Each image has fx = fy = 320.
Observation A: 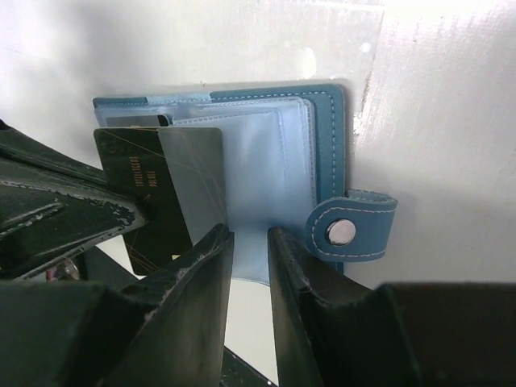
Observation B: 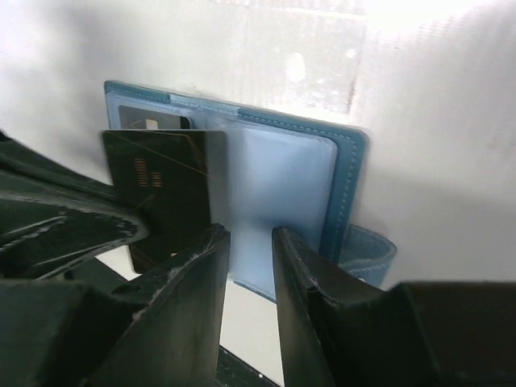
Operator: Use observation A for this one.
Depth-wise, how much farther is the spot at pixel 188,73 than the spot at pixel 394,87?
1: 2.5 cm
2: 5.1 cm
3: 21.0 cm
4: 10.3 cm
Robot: 2: 5.1 cm
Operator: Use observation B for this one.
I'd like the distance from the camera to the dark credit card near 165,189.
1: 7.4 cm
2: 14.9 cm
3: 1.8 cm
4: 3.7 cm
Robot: 2: 14.9 cm
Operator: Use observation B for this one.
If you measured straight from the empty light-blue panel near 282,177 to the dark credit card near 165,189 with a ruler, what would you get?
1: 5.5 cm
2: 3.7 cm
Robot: 1: 5.5 cm
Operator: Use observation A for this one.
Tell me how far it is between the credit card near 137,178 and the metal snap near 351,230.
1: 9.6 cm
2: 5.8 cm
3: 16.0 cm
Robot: 1: 9.6 cm
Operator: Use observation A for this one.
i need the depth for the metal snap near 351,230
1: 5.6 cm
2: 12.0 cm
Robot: 2: 12.0 cm
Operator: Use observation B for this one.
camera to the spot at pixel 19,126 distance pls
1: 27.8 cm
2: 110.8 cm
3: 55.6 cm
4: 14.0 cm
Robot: 1: 27.8 cm
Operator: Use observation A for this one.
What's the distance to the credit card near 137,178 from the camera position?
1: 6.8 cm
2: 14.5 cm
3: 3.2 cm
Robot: 2: 14.5 cm
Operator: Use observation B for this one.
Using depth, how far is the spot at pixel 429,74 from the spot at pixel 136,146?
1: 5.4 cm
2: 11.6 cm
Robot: 2: 11.6 cm
